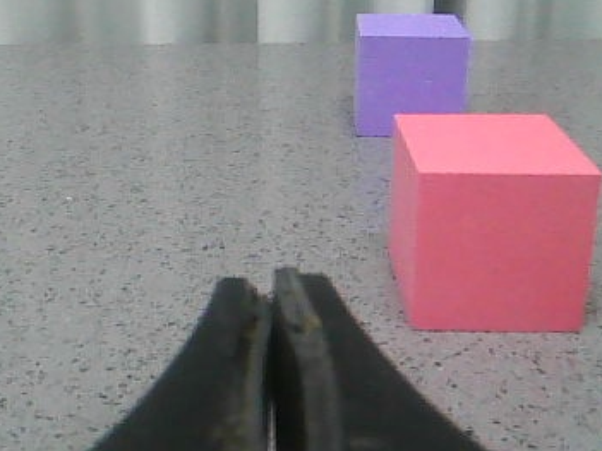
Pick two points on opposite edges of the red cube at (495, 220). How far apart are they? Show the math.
Actual span ≈ 8.1 cm
Edge pixels: (495, 115), (495, 330)
Apparent span = 330 − 115 = 215 px
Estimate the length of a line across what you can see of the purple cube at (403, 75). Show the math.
Actual span ≈ 6.1 cm
Edge pixels: (355, 75), (465, 75)
Apparent span = 465 − 355 = 110 px
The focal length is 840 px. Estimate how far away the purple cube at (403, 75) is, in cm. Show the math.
Distance from the camera = focal length × actual span ÷ apparent span = 840 × 6.1 ÷ 110 = 46.6 cm
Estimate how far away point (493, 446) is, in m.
0.241
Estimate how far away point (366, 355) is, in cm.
9.4
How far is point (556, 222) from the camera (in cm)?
28.1
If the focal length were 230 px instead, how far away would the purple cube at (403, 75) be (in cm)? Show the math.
Distance from the camera = focal length × actual span ÷ apparent span = 230 × 6.1 ÷ 110 = 12.8 cm
